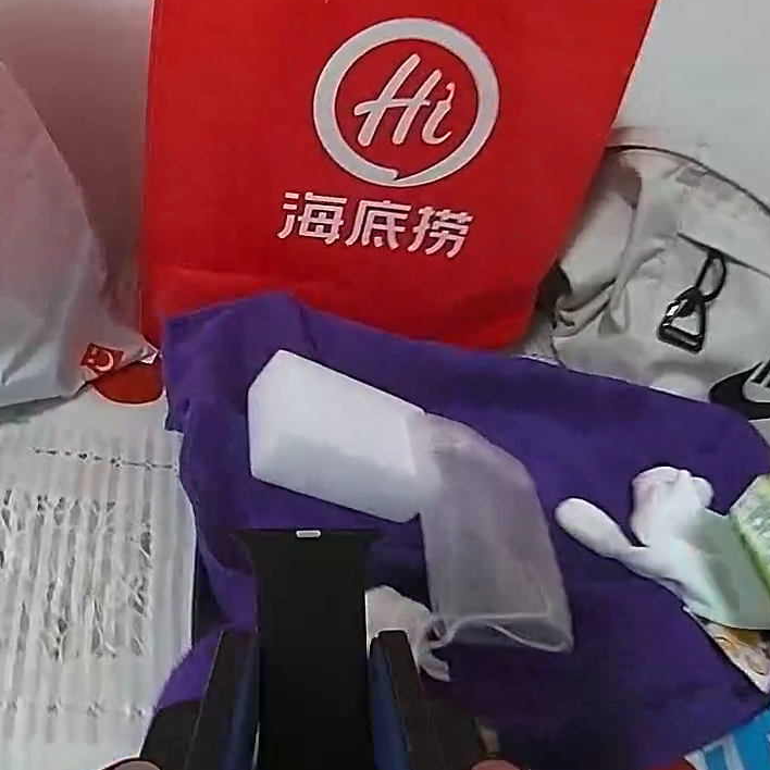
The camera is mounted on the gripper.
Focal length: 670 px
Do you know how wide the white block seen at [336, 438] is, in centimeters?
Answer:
5.3 cm
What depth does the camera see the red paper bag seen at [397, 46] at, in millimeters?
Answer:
240 mm
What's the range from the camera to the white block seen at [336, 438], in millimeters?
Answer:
267 mm
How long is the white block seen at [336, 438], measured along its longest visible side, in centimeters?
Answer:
8.2 cm
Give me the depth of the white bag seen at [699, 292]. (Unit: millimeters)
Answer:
343 mm
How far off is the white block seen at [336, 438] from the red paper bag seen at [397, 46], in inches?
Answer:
6.8 in
